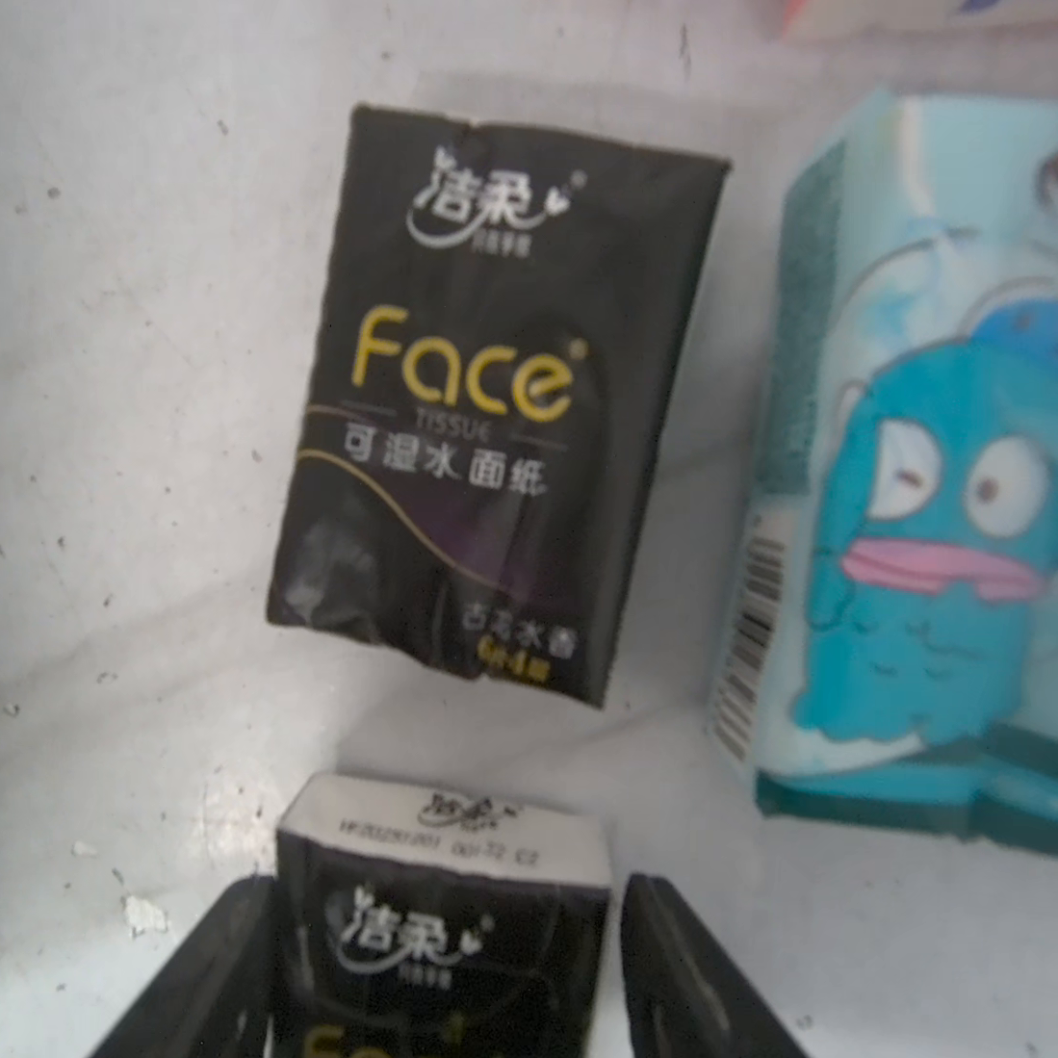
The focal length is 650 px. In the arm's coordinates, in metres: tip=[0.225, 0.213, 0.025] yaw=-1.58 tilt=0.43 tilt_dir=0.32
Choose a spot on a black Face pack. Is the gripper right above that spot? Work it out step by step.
Black Face pack: pixel (442, 967)
Spot straight below the gripper: (458, 914)
Error right in the picture ≈ -0.001 m
Error up in the picture ≈ 0.000 m
Picture right, in the arm's axes = (cos(yaw), sin(yaw)) = (cos(-1.58), sin(-1.58)) = (-0.009, -1.000)
Picture up, in the arm's axes = (-sin(yaw), cos(yaw)) = (1.000, -0.009)
Move = error right * picture right + error up * picture up = -0.001 * (-0.009, -1.000) + 0.000 * (1.000, -0.009) = (0.000, 0.001) m
New position = tip + move = (0.225, 0.213) + (0.000, 0.001) = (0.225, 0.214) m
Length of the move = sqrt(0.000^2 + 0.001^2) = 0.001 m
Lined up (within 0.02 m)? 0.001 < 0.02, so yes
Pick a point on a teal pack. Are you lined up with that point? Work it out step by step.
Teal pack: pixel (1031, 488)
Spot straight below the gripper: (458, 914)
Error right in the picture ≈ 0.059 m
Error up in the picture ≈ 0.058 m
Picture right, in the arm's axes = (cos(yaw), sin(yaw)) = (cos(-1.58), sin(-1.58)) = (-0.009, -1.000)
Picture up, in the arm's axes = (-sin(yaw), cos(yaw)) = (1.000, -0.009)
Move = error right * picture right + error up * picture up = 0.059 * (-0.009, -1.000) + 0.058 * (1.000, -0.009) = (0.057, -0.060) m
New position = tip + move = (0.225, 0.213) + (0.057, -0.060) = (0.282, 0.153) m
Length of the move = sqrt(0.057^2 + (-0.060)^2) = 0.083 m
Lined up (within 0.02 m)? 0.083 >= 0.02, so no
